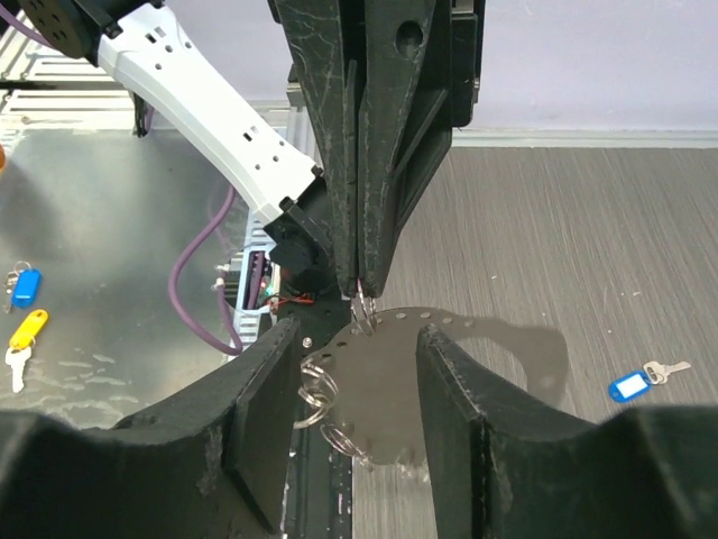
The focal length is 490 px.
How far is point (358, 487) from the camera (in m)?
0.444
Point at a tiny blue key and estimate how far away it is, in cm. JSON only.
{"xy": [30, 277], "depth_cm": 54.6}
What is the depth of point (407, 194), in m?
0.182
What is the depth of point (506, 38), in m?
0.648
